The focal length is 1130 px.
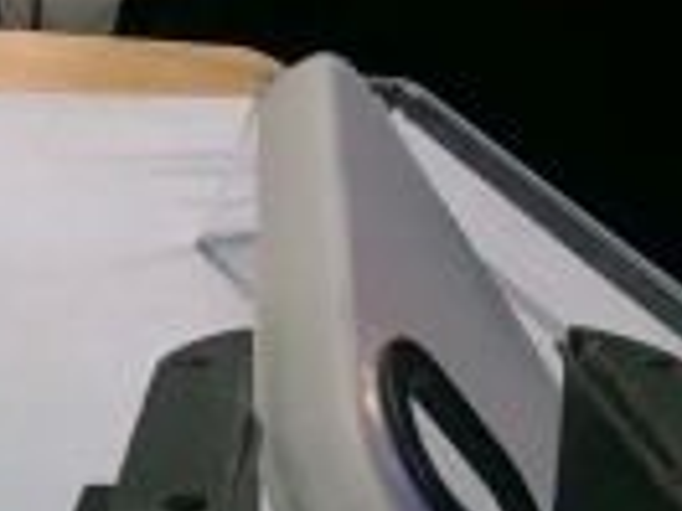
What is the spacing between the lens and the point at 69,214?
1.376 ft

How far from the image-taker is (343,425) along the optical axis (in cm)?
8.4

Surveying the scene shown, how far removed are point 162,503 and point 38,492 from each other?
0.763 ft

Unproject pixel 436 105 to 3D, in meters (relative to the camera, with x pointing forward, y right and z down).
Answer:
(0.473, 0.039, -0.061)

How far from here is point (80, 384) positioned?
33.7cm

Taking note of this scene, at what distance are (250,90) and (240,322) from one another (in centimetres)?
26.4

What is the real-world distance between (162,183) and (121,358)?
132 millimetres

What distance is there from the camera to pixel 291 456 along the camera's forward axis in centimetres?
8.4

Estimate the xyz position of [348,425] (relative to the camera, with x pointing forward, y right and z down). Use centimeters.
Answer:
(8.4, 0.0, 1.3)

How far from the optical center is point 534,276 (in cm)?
55.3

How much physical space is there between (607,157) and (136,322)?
1.024 metres

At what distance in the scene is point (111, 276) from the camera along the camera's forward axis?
0.395 m

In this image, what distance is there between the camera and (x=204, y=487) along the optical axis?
2.97 inches

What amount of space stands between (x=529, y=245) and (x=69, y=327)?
294 millimetres

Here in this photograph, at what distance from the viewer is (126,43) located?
0.633 metres

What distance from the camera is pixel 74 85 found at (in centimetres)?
55.1

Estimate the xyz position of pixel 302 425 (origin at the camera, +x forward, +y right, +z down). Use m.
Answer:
(0.085, -0.003, 0.013)
